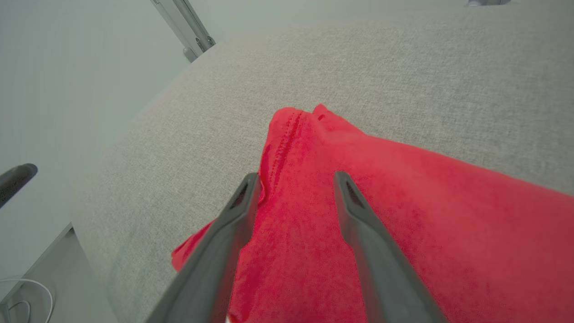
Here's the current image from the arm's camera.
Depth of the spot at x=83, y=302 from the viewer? About 60.5 centimetres.
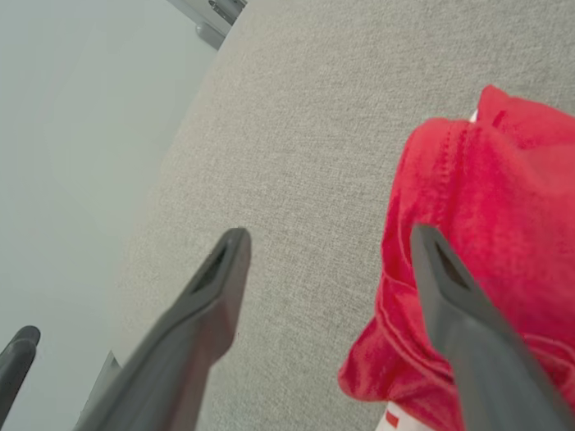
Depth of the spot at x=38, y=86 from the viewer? About 89.2 centimetres.
